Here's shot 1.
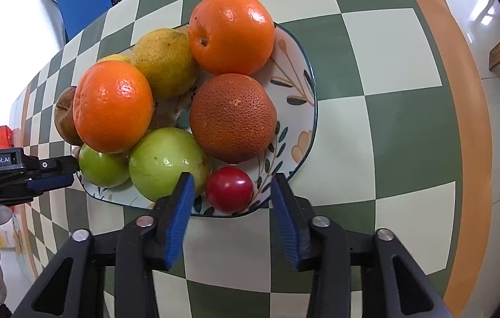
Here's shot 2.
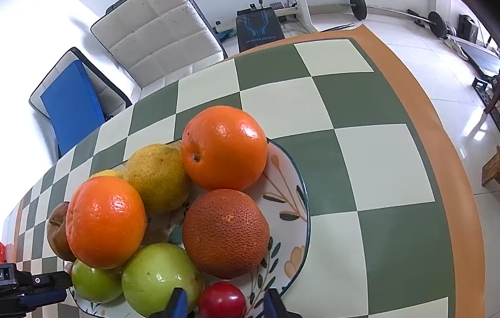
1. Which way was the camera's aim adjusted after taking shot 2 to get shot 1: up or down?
Down.
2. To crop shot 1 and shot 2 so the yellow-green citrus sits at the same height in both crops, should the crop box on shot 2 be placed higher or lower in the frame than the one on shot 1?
Lower.
